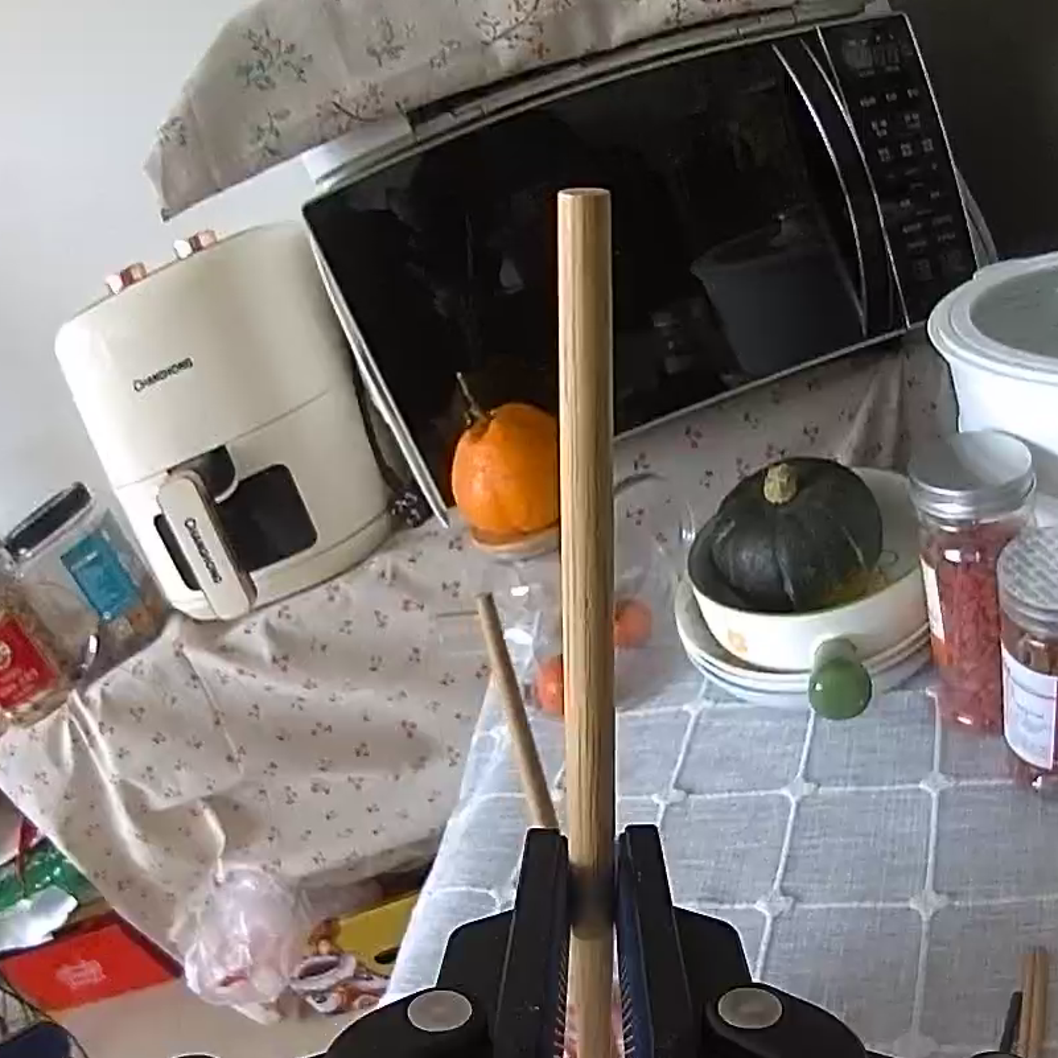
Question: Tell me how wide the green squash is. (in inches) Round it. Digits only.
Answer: 4

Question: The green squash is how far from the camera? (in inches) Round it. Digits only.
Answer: 16

